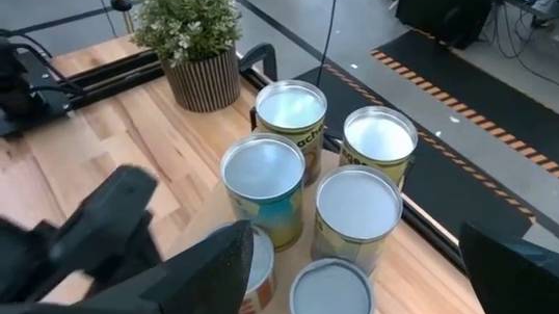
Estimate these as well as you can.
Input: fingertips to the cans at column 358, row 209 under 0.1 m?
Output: no
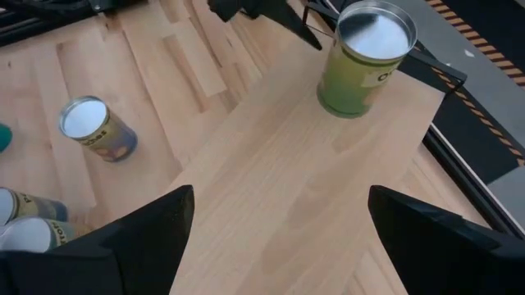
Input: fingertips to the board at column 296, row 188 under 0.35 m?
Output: yes
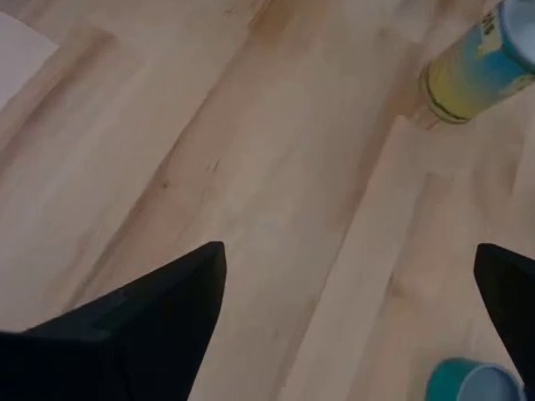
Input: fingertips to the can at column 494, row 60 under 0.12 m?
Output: no
